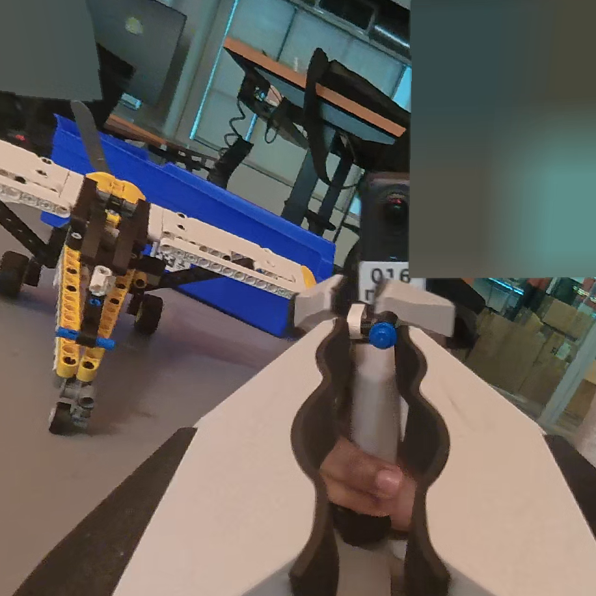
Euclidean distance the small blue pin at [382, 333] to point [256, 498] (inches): 3.1
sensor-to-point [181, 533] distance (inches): 2.9
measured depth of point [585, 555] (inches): 2.4
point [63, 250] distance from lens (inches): 13.5
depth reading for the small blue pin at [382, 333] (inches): 5.8
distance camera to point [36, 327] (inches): 14.6
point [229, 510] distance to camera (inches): 3.0
